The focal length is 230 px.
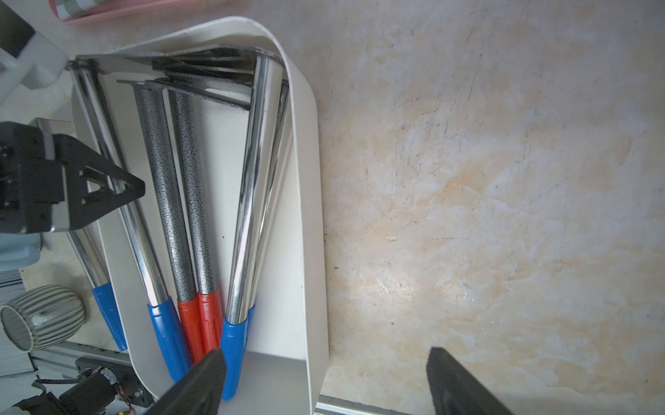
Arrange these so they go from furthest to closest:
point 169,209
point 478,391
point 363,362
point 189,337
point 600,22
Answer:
point 189,337, point 363,362, point 169,209, point 600,22, point 478,391

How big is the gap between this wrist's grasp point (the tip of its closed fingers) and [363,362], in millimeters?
224

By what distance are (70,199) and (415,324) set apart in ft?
1.024

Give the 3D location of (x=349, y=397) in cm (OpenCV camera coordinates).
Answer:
(2.7, 21.6, 30.1)

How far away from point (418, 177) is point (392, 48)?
0.358 ft

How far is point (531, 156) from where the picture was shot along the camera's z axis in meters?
0.191

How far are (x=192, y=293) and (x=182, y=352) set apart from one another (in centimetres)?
7.6

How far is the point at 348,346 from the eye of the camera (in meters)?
0.286

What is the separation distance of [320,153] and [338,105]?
0.048 metres

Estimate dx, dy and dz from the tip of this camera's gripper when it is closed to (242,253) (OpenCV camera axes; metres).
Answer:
(-0.084, -0.019, 0.132)

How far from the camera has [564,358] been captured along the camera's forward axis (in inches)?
8.35

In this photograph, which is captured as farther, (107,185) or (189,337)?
(189,337)

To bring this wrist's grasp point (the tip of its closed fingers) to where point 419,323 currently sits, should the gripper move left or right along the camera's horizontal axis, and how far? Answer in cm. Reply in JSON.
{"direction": "right", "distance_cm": 9.7}

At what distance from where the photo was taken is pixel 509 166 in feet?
0.647

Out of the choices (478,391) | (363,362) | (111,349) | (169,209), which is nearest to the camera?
(478,391)

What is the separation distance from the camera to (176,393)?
69mm

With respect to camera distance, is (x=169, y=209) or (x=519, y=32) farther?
(x=169, y=209)

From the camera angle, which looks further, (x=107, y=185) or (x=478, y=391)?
(x=107, y=185)

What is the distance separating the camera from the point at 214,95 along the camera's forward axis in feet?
0.725

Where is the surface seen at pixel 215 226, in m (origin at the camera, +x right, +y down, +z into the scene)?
(-0.150, 0.010, 0.308)

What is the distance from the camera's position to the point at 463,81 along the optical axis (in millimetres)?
196

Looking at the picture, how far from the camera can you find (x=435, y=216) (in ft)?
0.736

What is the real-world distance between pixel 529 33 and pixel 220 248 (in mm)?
368

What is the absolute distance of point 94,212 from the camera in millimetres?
180

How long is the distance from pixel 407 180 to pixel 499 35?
123 millimetres

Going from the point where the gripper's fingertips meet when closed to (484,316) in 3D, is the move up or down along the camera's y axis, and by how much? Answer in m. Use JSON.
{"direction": "down", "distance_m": 0.039}

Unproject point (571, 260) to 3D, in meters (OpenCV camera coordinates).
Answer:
(0.205, 0.032, 0.196)
